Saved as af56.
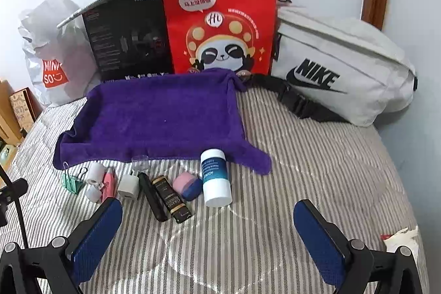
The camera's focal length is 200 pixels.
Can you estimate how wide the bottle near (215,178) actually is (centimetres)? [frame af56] 3.6 cm
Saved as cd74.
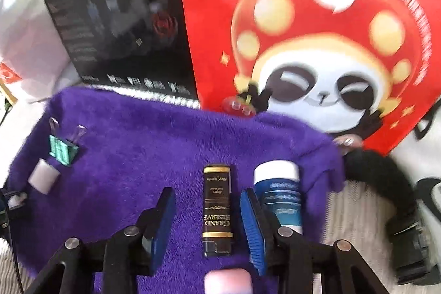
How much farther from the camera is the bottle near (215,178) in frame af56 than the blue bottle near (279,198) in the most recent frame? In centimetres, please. 12.7 cm
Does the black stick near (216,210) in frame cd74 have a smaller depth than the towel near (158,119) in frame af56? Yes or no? yes
